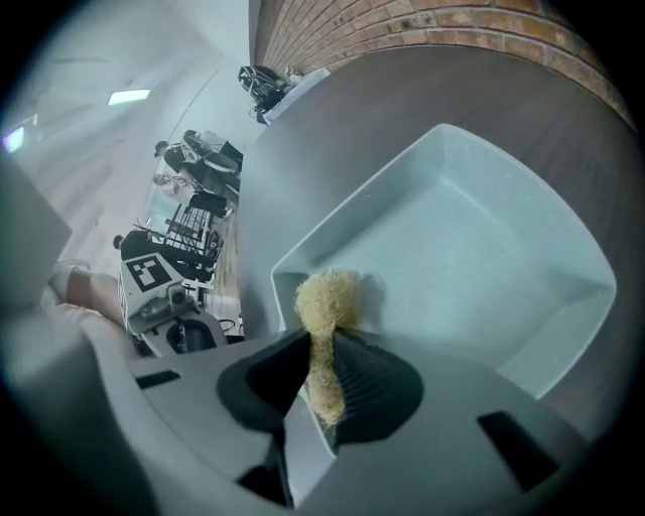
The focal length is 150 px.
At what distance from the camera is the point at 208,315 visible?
18.5 cm

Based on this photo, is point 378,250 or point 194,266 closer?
point 378,250

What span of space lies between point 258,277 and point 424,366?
0.725 feet

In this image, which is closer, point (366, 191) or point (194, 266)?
point (366, 191)

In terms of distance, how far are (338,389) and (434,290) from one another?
0.341ft

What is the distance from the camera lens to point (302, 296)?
0.372ft

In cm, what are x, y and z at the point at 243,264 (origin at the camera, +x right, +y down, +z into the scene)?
(-14.0, 1.8, 25.9)

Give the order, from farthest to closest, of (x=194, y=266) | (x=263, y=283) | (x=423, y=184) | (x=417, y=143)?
(x=194, y=266) → (x=263, y=283) → (x=423, y=184) → (x=417, y=143)

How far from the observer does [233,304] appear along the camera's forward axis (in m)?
1.676

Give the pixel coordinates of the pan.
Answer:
[474, 263]

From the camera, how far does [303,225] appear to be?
0.194 m

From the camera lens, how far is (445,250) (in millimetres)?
94

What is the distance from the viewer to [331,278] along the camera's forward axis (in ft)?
0.364

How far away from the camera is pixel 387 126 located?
6.36 inches

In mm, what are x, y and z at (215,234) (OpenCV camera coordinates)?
(-2195, -428, 2808)

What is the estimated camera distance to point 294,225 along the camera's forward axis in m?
0.205

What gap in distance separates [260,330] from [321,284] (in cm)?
13.9

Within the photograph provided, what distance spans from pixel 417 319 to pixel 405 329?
0.011m
